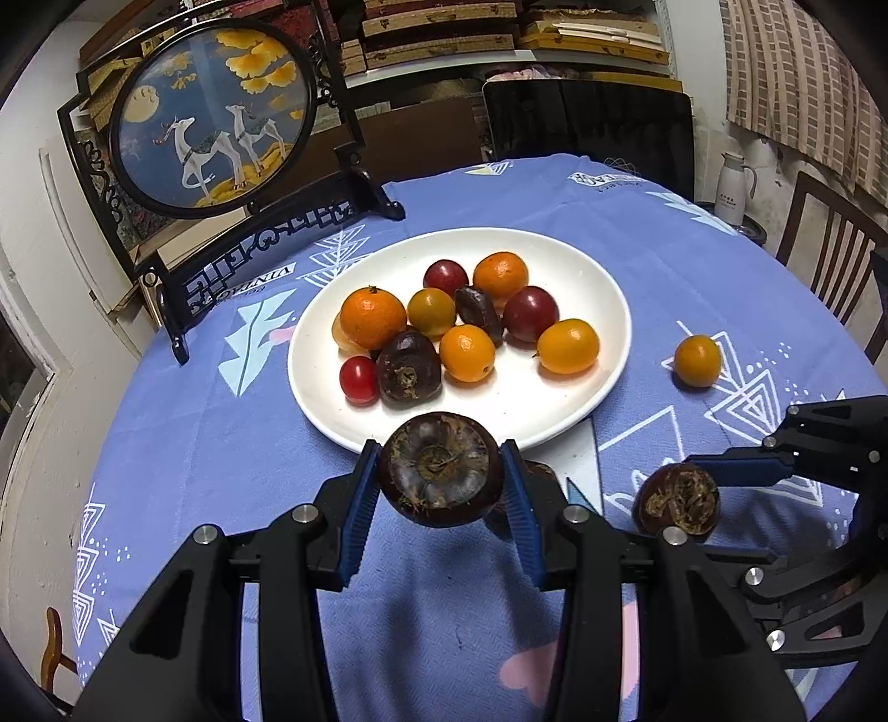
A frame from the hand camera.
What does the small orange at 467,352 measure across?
1.4 inches.

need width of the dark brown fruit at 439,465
1.6 inches.

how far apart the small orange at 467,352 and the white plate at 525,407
2.0 inches.

